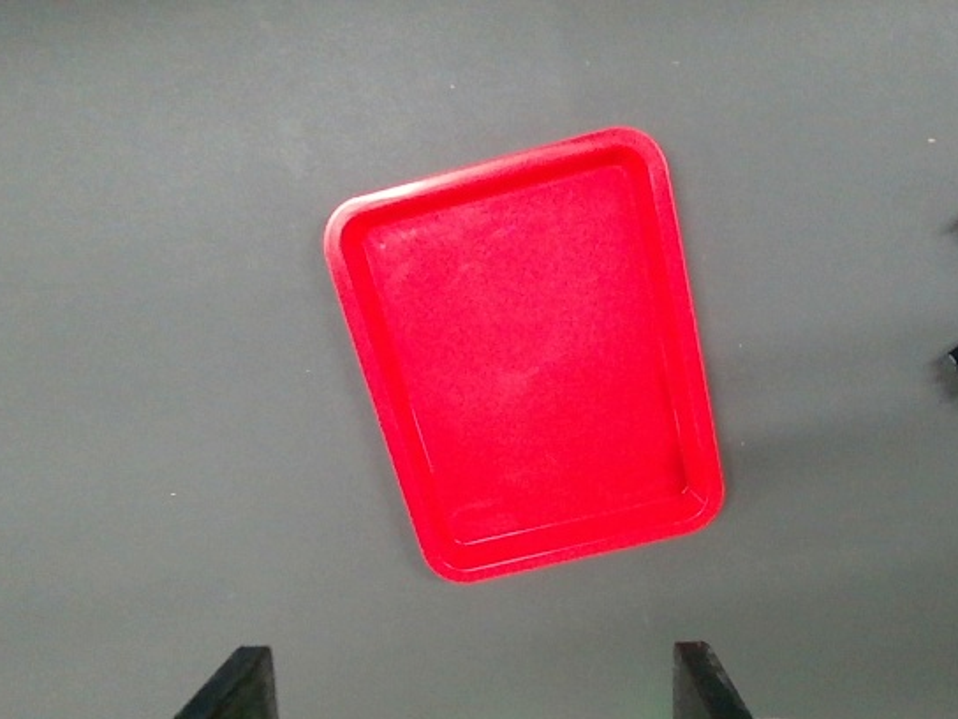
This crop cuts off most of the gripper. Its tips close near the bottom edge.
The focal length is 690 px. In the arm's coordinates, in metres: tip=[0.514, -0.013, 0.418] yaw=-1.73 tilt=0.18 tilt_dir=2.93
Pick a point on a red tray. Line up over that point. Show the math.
Red tray: at (516, 289)
Spot straight below the gripper: (511, 372)
Offset right in the picture ≈ 0.006 m
Offset up in the picture ≈ 0.068 m
Picture right, in the arm's axes = (cos(yaw), sin(yaw)) = (cos(-1.73), sin(-1.73)) = (-0.159, -0.987)
Picture up, in the arm's axes = (-sin(yaw), cos(yaw)) = (0.987, -0.159)
Move = offset right × picture right + offset up × picture up = 0.006 × (-0.159, -0.987) + 0.068 × (0.987, -0.159) = (0.066, -0.017) m
New position = tip + move = (0.514, -0.013) + (0.066, -0.017) = (0.580, -0.030) m
Distance to move = √(0.066² + (-0.017)²) = 0.068 m
Lined up to begin with (within 0.02 m)? 0.068 ≥ 0.02, so no
